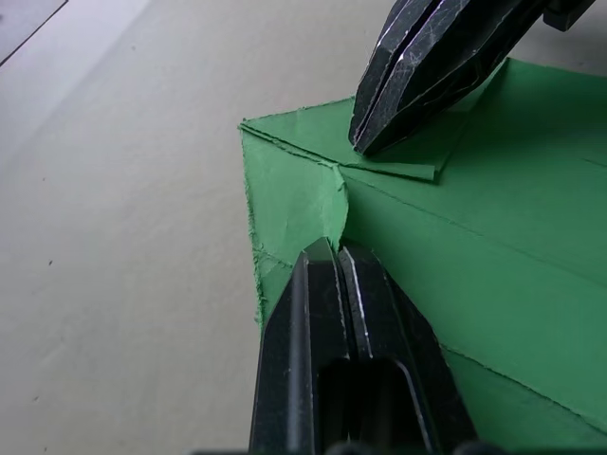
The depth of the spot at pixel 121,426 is 9.0 centimeters.
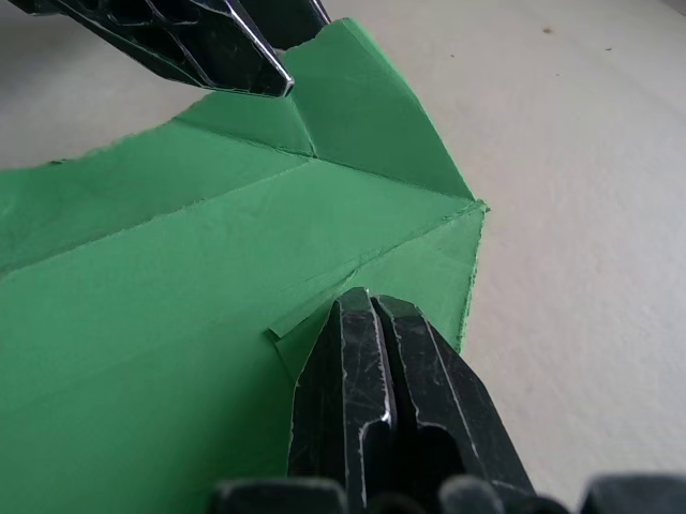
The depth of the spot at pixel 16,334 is 9.4 centimeters.
